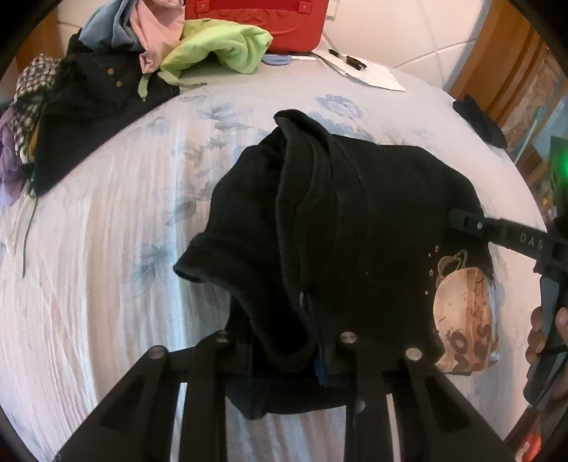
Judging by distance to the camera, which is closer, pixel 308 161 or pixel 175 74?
pixel 308 161

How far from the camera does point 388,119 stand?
0.824 feet

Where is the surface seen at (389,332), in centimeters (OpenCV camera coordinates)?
(6.6, 5.7, 11.4)

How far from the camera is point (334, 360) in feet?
0.22

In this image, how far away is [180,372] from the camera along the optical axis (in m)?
0.06

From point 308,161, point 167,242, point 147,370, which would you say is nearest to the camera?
point 147,370

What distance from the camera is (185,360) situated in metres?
0.07

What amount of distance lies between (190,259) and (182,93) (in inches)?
10.30

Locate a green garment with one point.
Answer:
(220, 46)

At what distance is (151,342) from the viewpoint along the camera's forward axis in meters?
0.11

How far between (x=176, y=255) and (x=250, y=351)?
9.1cm

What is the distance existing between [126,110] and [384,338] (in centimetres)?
33.8

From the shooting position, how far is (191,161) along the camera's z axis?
0.563 ft

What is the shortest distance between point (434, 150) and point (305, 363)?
32.0 cm

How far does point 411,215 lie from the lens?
0.416 ft

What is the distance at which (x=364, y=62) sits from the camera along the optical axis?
15.07 inches

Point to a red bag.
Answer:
(255, 17)

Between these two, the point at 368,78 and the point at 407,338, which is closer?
the point at 407,338

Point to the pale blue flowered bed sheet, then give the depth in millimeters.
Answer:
(107, 231), 135 millimeters

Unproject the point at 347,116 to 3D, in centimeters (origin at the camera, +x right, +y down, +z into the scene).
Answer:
(8.1, -15.5, 23.3)

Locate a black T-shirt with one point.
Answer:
[355, 226]
